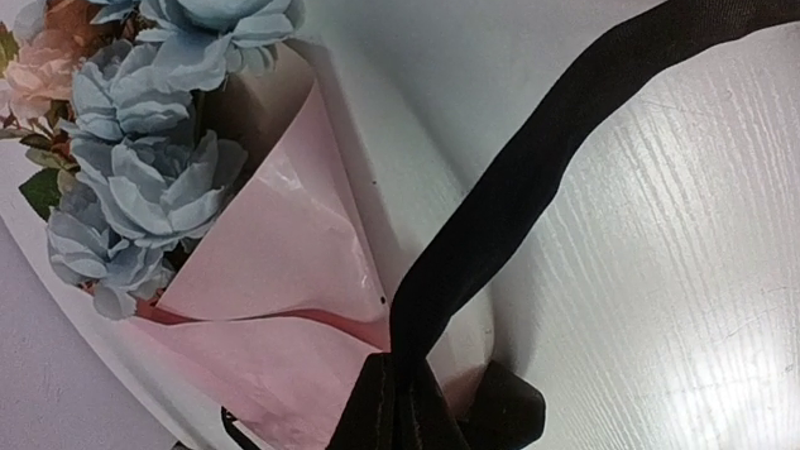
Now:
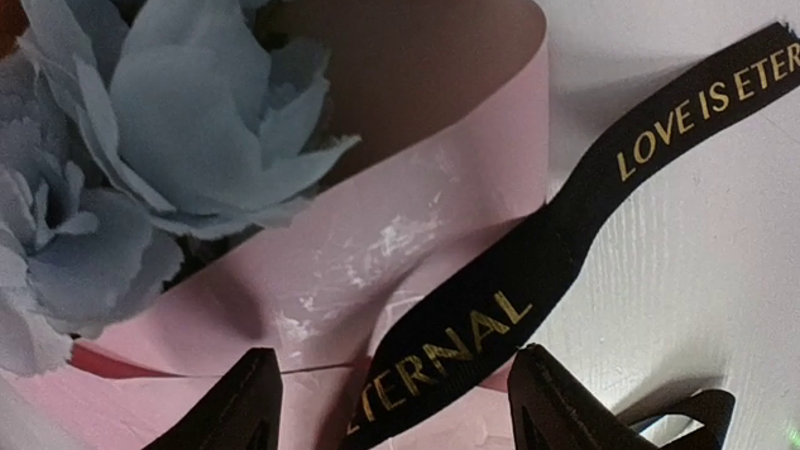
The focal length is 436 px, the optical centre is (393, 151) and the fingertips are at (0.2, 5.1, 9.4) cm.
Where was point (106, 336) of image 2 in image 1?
[165, 297]
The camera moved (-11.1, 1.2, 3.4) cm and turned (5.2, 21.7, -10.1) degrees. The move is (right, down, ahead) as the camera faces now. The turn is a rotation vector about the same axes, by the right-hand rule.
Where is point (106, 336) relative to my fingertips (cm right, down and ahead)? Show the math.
Same point in image 1: (165, 297)
Lens distortion: too large to triangulate
Depth ≈ 9.2 cm
Right of the camera ≈ -7.7 cm
Down from the camera ≈ 5.0 cm
Offset = (right, down, depth) - fingertips = (-7.7, 5.0, 9.2) - (0.2, 5.1, 9.4) = (-7.9, -0.1, -0.2) cm
Is that point where the fingertips would close? no
